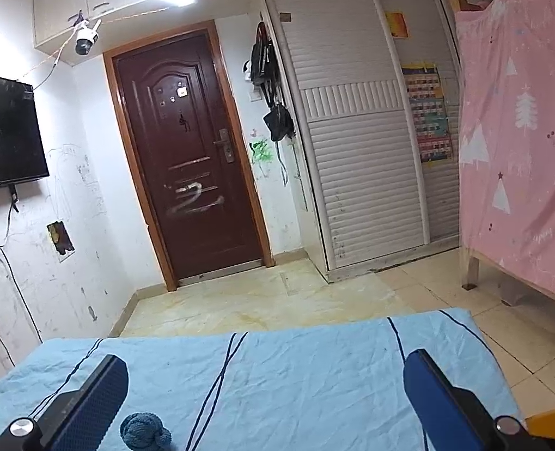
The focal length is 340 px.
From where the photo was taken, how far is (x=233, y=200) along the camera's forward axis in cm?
259.2

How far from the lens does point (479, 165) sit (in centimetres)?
140.2

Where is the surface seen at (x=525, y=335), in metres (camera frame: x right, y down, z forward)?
(1.123, 0.452, 1.133)

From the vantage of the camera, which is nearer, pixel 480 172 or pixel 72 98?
pixel 480 172

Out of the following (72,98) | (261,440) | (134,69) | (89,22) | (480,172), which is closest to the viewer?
(261,440)

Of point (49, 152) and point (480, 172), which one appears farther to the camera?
point (49, 152)

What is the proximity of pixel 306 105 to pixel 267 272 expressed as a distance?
1297 millimetres

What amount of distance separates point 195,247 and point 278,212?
0.715 meters

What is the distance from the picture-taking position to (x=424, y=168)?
6.930 ft

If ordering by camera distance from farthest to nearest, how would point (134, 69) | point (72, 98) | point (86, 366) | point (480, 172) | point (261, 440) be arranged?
point (134, 69) > point (72, 98) > point (480, 172) > point (86, 366) > point (261, 440)

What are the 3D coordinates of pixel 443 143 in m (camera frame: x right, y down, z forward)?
(1.165, -0.601, 2.108)

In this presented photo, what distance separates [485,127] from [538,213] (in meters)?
0.487

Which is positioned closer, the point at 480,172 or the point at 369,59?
the point at 480,172

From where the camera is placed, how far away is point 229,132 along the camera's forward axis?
2485 millimetres

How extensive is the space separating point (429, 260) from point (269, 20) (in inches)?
73.06

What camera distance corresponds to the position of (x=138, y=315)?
2.268m

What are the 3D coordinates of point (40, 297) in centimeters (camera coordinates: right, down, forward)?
(-112.0, 31.1, 126.2)

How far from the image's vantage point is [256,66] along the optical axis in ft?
6.327

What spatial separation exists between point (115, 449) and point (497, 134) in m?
1.667

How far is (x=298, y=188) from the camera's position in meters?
2.277

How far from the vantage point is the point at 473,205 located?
1.484 metres

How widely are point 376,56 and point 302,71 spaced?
51.1cm

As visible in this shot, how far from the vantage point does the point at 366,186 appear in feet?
6.718
